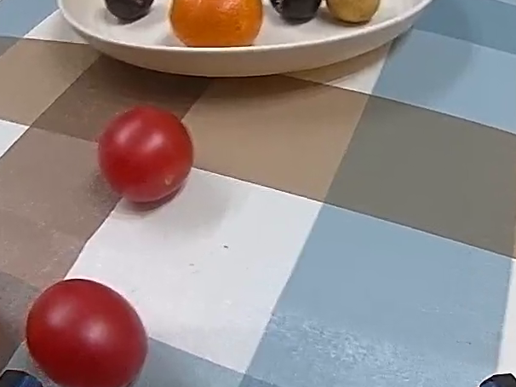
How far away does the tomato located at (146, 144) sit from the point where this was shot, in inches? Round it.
Its depth is about 6 inches.

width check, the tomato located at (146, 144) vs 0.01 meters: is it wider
Yes

